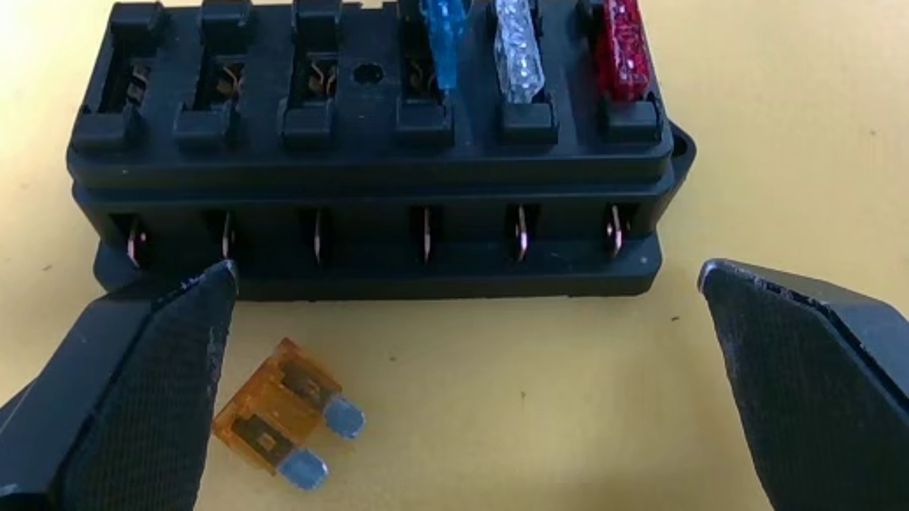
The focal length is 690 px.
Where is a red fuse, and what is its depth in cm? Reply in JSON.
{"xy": [623, 46], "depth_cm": 10.2}
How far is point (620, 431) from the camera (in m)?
0.104
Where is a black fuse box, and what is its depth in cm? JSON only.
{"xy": [371, 160], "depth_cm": 10.0}
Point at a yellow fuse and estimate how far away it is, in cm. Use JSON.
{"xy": [283, 424], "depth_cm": 10.5}
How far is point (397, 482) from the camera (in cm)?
10.2
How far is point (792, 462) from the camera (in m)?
0.078
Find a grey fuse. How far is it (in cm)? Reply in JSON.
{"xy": [518, 43], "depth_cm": 10.2}
